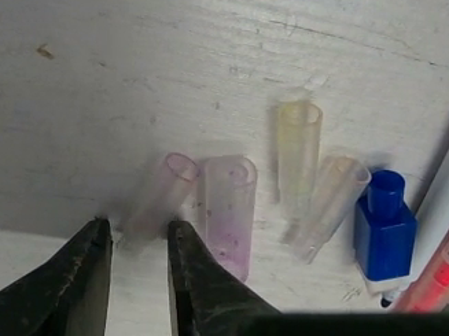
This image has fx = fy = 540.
Prompt: Which would be closer to the fingertips, the blue cap at [385, 226] or the translucent pink pen cap at [165, 186]?
Response: The translucent pink pen cap is nearest.

